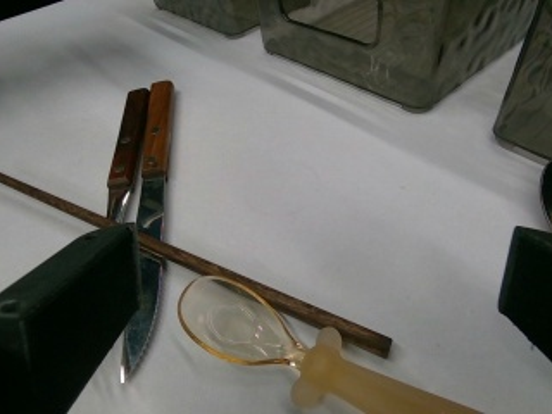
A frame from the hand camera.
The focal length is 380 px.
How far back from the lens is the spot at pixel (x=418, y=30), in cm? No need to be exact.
about 19 cm
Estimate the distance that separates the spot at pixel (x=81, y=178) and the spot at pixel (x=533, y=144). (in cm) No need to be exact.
about 24 cm
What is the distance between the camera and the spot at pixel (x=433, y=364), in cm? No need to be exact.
about 13 cm
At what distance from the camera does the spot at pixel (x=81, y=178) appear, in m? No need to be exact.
about 0.22 m
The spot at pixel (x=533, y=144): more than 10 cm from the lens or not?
yes
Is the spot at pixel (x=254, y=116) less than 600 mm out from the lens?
yes
